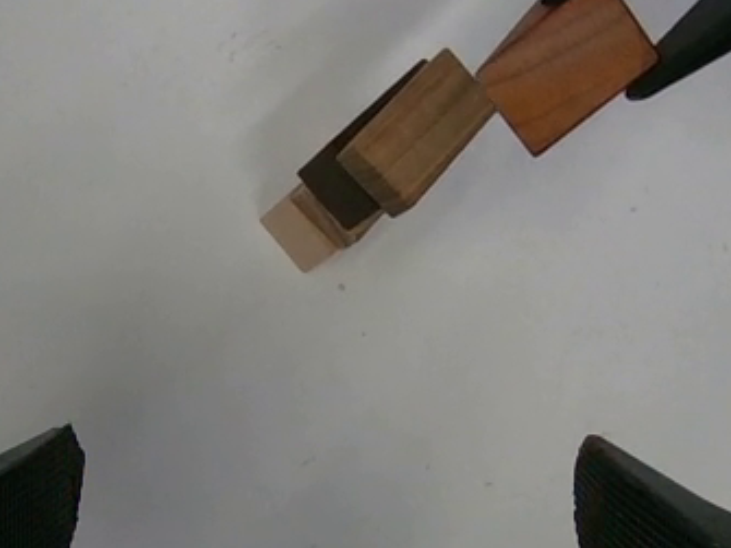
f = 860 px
Operator: Need to know the nearer one: the reddish-brown block @ (568, 64) or the light tan block @ (415, 132).
Robot: The reddish-brown block
Operator: Would you say the dark block @ (343, 186) or the spot at (699, 42) is farther from the camera?
Robot: The dark block @ (343, 186)
Operator: Measure the straight-line distance from the dark block @ (343, 186) to the spot at (603, 215).
Robot: 19.4 cm
Operator: Tell me the distance from the camera to the spot at (319, 507).
Robot: 34.5 cm
Operator: how far away is the spot at (55, 173) from the camera in this shot
Robot: 33.1 cm
